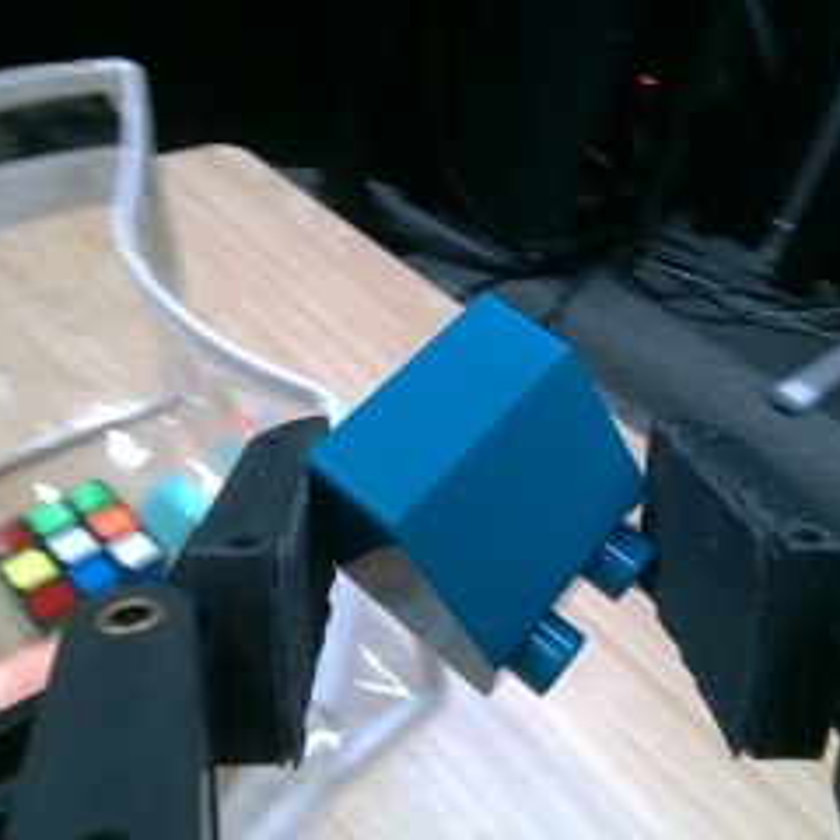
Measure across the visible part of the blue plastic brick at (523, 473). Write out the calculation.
Actual size ≈ 3.5 cm
Edges: (389, 608), (597, 400)
Size in pixels = √((597 − 389)² + (608 − 400)²) = 294 px
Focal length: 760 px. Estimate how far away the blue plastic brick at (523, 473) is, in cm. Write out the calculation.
Depth = focal length × actual size / size in pixels = 760 × 3.5 / 294 = 9.0 cm
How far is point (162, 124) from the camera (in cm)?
154.3
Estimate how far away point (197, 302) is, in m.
0.54
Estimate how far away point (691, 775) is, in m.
0.34
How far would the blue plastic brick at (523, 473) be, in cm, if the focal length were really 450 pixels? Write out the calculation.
Depth = focal length × actual size / size in pixels = 450 × 3.5 / 294 = 5.4 cm
